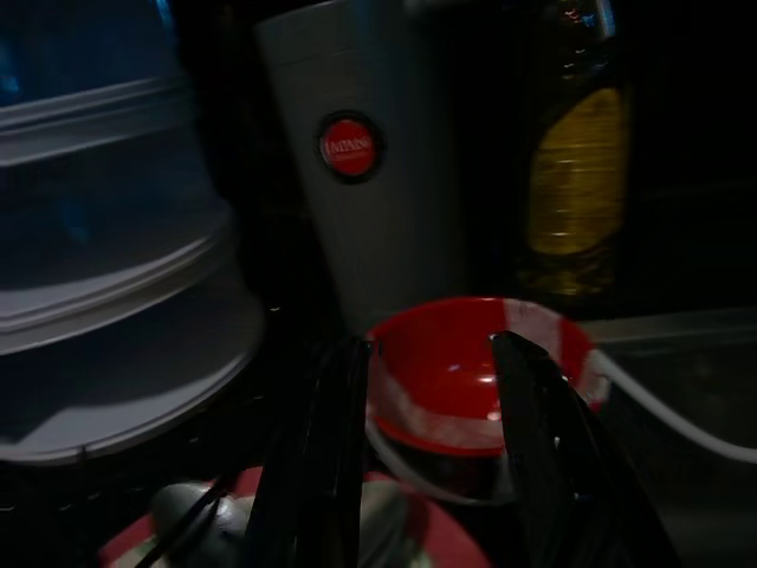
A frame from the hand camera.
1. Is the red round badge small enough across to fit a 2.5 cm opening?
nope
